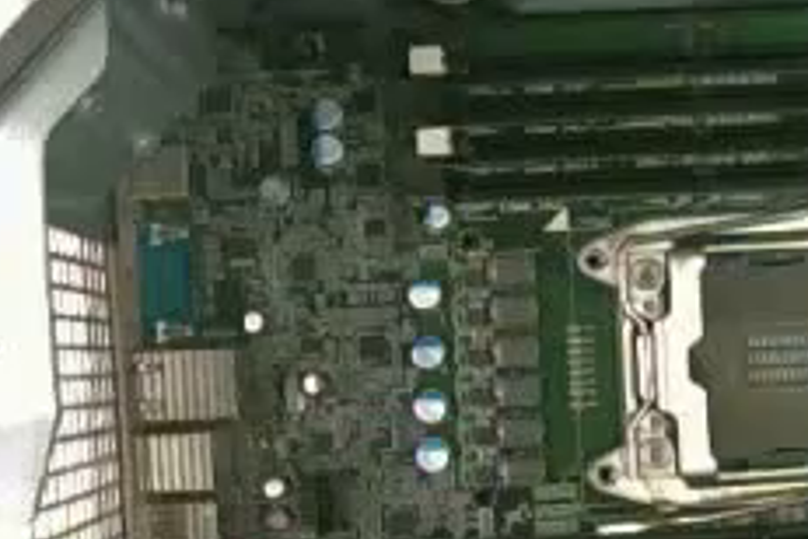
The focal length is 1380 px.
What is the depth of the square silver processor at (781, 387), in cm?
36.0
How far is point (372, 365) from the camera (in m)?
0.357
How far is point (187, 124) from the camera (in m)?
0.354
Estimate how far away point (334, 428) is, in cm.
35.8
